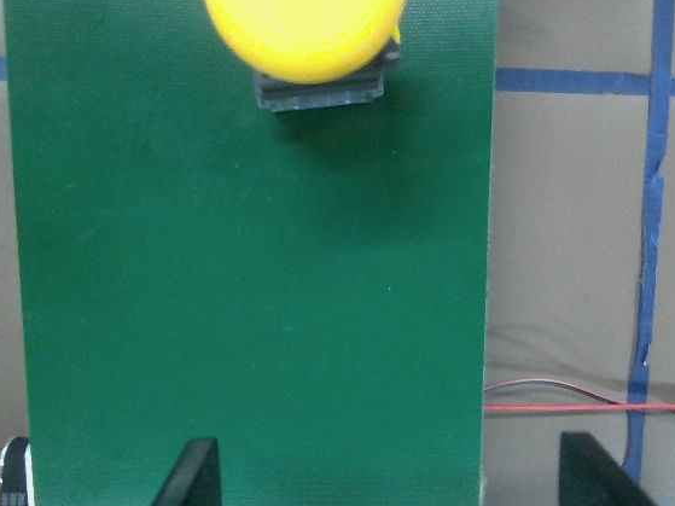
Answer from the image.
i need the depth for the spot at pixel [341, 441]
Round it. about 7 inches
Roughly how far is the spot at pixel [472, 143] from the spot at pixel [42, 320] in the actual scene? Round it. about 6 inches
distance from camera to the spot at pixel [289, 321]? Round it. about 7 inches
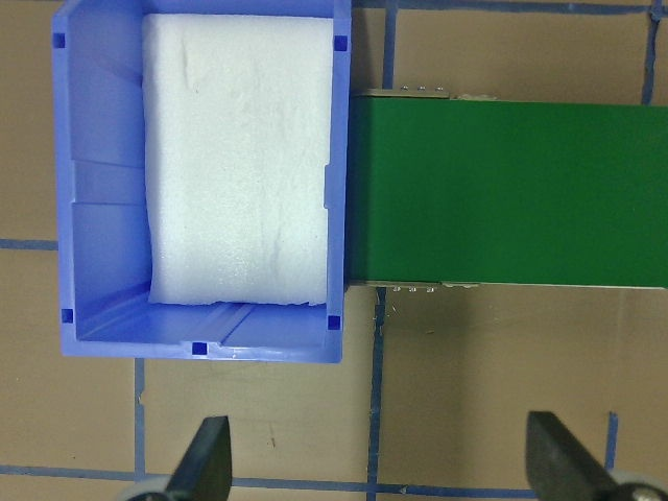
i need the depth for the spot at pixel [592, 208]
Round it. about 16 inches
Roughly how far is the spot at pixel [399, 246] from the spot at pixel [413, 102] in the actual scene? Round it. about 5 inches
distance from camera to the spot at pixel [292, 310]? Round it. about 17 inches
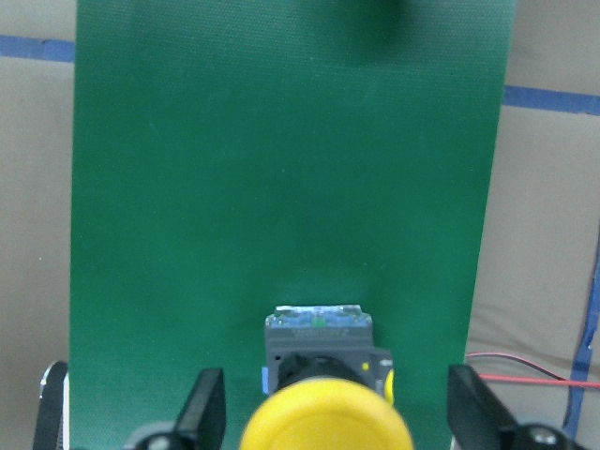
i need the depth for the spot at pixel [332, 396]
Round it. about 5 inches
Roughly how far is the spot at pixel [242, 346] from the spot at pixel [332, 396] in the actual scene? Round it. about 2 inches
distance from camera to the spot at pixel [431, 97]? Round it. about 6 inches
